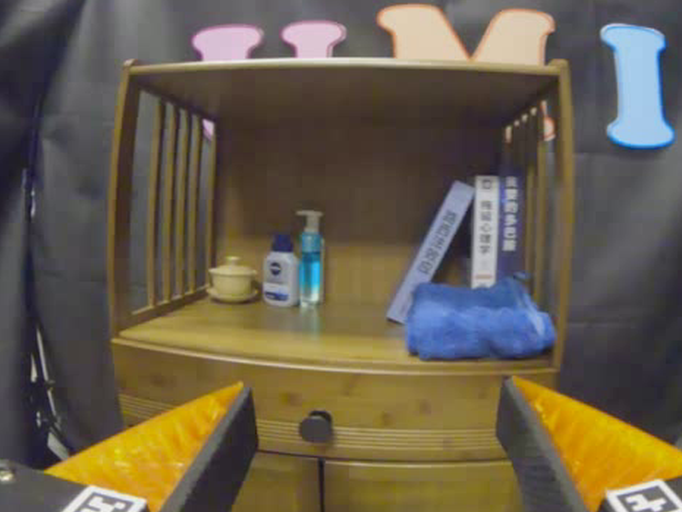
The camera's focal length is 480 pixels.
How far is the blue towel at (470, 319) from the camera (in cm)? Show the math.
Actual size ≈ 16.4 cm
Opposite edges: (408, 319), (550, 319)
Size in pixels = 550 - 408 = 142 px
Depth = focal length * actual size / size in pixels = 480 * 16.4 / 142 = 55.4 cm
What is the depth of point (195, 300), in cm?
76.7
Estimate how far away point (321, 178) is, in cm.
88.4
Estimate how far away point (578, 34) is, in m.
0.916
